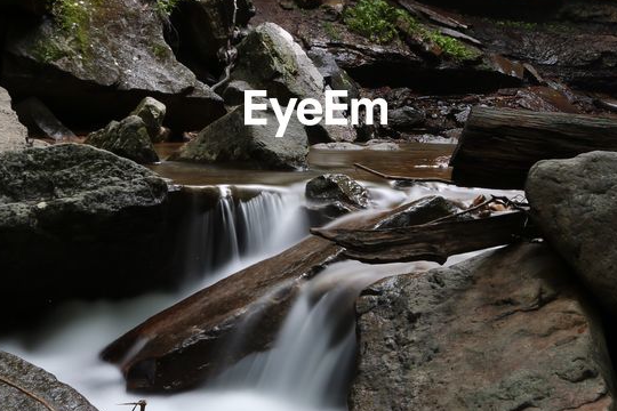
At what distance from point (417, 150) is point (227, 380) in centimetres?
551

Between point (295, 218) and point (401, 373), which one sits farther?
point (295, 218)

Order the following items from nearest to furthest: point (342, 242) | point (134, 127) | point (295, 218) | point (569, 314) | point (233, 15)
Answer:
point (569, 314), point (342, 242), point (295, 218), point (134, 127), point (233, 15)

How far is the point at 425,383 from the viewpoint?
3.30 metres

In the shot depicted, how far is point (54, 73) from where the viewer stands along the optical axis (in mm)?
7801

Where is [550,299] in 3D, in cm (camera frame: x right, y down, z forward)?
(104, 40, 336)

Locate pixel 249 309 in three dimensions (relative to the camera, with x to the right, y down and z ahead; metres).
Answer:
(-0.30, 0.55, 4.46)

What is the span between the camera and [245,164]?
698cm

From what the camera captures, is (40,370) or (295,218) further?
(295,218)

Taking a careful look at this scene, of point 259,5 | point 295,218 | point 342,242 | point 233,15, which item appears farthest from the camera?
point 259,5

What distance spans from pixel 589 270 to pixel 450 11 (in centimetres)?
1272

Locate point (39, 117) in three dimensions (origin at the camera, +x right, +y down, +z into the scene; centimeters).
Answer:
(-244, -85, 768)

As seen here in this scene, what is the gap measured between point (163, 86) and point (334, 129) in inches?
80.8

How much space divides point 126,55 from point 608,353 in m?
6.37

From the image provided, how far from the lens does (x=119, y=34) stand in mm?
8470

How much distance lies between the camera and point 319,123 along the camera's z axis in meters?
8.99

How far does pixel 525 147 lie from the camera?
12.5 feet

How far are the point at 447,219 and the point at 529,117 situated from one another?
0.67 m

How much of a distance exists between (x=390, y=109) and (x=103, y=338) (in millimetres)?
7226

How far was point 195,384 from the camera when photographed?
165 inches

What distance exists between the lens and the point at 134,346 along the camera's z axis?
452 cm

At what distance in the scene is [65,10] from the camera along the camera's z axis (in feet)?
27.1

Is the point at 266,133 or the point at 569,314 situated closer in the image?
the point at 569,314
